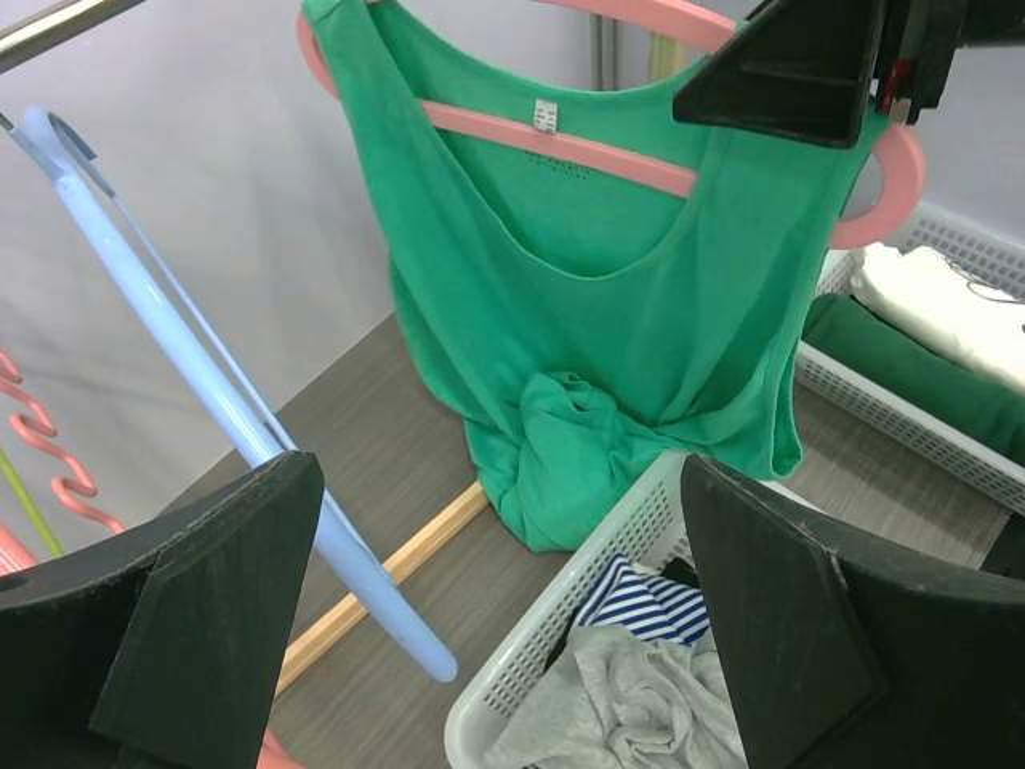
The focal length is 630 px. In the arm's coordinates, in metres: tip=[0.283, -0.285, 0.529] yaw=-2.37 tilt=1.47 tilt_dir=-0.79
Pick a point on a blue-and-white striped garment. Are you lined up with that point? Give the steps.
Blue-and-white striped garment: at (657, 607)
Where the gripper would land if lowered straight down: (580, 700)
Gap right in the picture: about 0.068 m
Gap up in the picture: about 0.070 m
Picture right, in the arm's axes = (cos(yaw), sin(yaw)) = (cos(-2.37), sin(-2.37)) = (-0.717, -0.697)
Picture up, in the arm's axes = (-sin(yaw), cos(yaw)) = (0.697, -0.717)
Move = gap right * picture right + gap up * picture up = 0.068 * (-0.717, -0.697) + 0.070 * (0.697, -0.717) = (0.000, -0.098) m
Goal = tip + move = (0.283, -0.285) + (0.000, -0.098) = (0.283, -0.383) m
Length of the move = sqrt(0.000^2 + (-0.098)^2) = 0.098 m
Lined up (within 0.02 m)? 0.098 >= 0.02, so no
